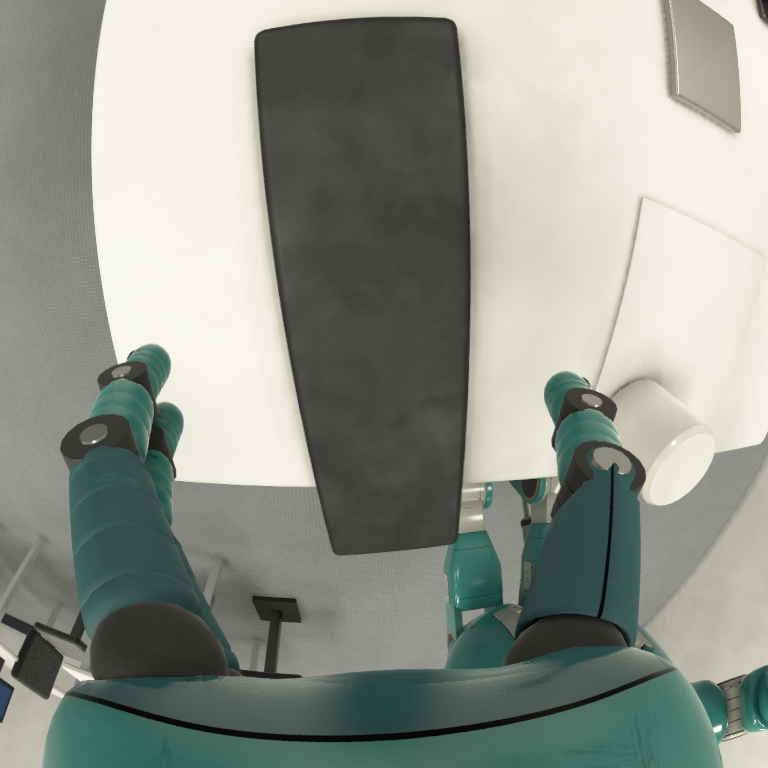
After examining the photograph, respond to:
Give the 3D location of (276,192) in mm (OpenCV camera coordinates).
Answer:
(-66, -117, 207)

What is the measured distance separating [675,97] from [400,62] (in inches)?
9.40

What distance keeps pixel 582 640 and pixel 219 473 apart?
0.34 m

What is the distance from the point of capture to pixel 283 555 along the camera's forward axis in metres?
1.47

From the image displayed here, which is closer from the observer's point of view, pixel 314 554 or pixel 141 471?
pixel 141 471

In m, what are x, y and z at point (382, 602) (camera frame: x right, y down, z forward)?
(-0.007, 1.083, 1.687)

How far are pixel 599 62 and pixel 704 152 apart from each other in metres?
0.13

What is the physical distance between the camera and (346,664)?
2076 millimetres

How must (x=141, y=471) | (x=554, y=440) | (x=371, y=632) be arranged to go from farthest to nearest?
1. (x=371, y=632)
2. (x=554, y=440)
3. (x=141, y=471)

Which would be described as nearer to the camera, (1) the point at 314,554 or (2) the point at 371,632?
(1) the point at 314,554

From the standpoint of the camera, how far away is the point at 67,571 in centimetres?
157.4

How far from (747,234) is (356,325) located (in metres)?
0.41

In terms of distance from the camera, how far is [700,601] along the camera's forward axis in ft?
6.21

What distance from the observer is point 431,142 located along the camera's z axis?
0.20 m

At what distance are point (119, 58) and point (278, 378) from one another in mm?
292

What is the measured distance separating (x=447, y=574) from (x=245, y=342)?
2.144ft

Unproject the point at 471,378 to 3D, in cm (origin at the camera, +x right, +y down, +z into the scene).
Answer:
(7.0, -0.4, 30.0)

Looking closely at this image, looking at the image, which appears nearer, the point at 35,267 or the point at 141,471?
the point at 141,471

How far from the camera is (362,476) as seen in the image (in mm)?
310

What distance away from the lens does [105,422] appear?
68 millimetres

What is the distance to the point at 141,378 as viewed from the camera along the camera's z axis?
9.1 centimetres

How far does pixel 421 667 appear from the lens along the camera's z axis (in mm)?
2179

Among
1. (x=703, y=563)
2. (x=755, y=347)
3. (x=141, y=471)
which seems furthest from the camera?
(x=703, y=563)
